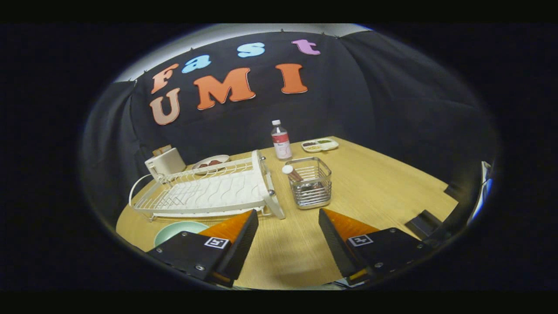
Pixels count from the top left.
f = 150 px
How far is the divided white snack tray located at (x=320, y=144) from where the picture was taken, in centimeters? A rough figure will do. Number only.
57
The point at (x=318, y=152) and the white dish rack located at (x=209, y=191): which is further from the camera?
point at (x=318, y=152)
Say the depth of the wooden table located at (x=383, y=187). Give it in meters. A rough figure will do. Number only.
0.27
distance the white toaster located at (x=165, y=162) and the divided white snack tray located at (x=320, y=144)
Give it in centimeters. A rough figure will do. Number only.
73
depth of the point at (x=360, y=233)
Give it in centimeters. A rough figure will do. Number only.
9
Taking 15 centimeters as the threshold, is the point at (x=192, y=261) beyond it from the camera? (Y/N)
N.
